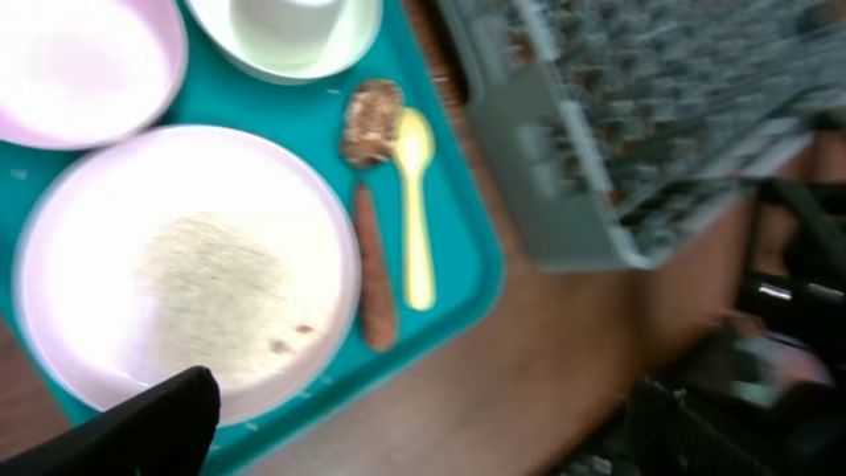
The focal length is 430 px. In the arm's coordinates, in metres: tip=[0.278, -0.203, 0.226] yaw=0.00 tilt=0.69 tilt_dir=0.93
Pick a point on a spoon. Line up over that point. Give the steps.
Spoon: at (415, 140)
Where the gripper would land: (277, 309)
Gap right in the image ≈ 0.096 m
Gap up in the image ≈ 0.129 m
Image right, in the arm's axes = (cos(yaw), sin(yaw)) = (cos(0.00), sin(0.00)) = (1.000, 0.000)
Image up, in the arm's axes = (-sin(yaw), cos(yaw)) = (0.000, 1.000)
Move = gap right × image right + gap up × image up = 0.096 × (1.000, 0.000) + 0.129 × (0.000, 1.000) = (0.096, 0.129) m
Target = tip + move = (0.278, -0.203) + (0.096, 0.129) = (0.374, -0.074) m
Distance to move = √(0.096² + 0.129²) = 0.161 m
Lined up to begin with (within 0.02 m)? 0.161 ≥ 0.02, so no
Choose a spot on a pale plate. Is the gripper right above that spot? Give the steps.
Pale plate: at (187, 169)
Where the gripper would land: (277, 309)
Gap right in the image ≈ -0.060 m
Gap up in the image ≈ 0.090 m
Image right, in the arm's axes = (cos(yaw), sin(yaw)) = (cos(0.00), sin(0.00)) = (1.000, 0.000)
Image up, in the arm's axes = (-sin(yaw), cos(yaw)) = (0.000, 1.000)
Move = gap right × image right + gap up × image up = -0.060 × (1.000, 0.000) + 0.090 × (0.000, 1.000) = (-0.060, 0.090) m
Target = tip + move = (0.278, -0.203) + (-0.060, 0.090) = (0.218, -0.113) m
Distance to move = √((-0.060)² + 0.090²) = 0.108 m
Lined up (within 0.02 m)? 0.108 ≥ 0.02, so no
